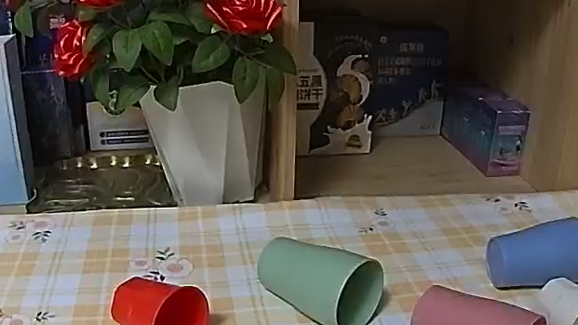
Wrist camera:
Answer right or left: where is the red cup at pixel (161, 316) relative to the blue cup at pixel (540, 253) in the photo?
Left

Does the green cup at pixel (321, 283) span less than 10 centimeters in width? Return a boolean.
True

To bring the red cup at pixel (161, 316) to the green cup at pixel (321, 283), is the motion to the right or to the left in the image?
Right

